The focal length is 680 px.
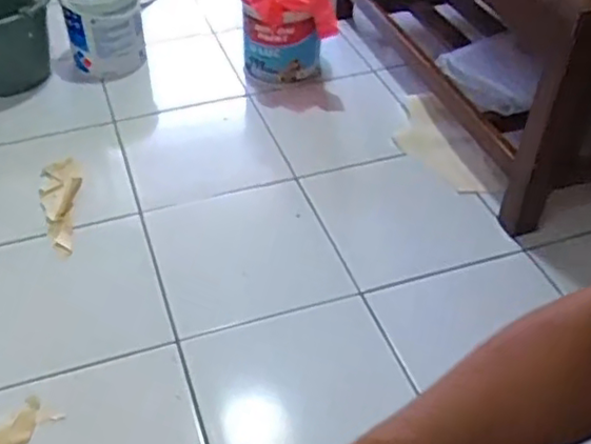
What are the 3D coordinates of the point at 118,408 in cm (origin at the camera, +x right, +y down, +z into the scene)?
(-24.7, 26.1, 92.8)

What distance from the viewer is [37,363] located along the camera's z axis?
1043mm

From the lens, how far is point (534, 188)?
1152 millimetres

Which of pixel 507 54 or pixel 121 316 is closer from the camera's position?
pixel 121 316

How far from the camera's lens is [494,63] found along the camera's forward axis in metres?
1.256

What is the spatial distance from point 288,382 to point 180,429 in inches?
6.96

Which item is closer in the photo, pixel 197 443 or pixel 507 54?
pixel 197 443

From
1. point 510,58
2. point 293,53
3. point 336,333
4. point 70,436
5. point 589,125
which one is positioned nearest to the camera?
point 70,436

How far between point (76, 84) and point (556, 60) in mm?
1011

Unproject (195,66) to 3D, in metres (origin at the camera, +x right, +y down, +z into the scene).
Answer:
(-0.261, -0.405, 1.758)

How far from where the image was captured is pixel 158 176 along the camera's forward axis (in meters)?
1.662

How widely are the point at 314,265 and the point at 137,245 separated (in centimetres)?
30.7

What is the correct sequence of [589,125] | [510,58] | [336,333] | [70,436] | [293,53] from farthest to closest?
[293,53]
[510,58]
[589,125]
[336,333]
[70,436]

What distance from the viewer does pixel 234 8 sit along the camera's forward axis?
1.664m

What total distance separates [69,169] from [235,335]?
1.627ft

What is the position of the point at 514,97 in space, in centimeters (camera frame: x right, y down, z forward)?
(37.0, -21.2, 118.5)

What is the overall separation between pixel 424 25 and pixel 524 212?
531 mm

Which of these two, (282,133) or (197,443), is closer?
(197,443)

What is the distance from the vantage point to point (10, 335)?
41.43 inches

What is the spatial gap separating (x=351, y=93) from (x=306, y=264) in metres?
0.461

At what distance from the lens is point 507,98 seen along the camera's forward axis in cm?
119.5

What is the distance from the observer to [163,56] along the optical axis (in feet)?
5.784

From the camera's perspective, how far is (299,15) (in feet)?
4.358
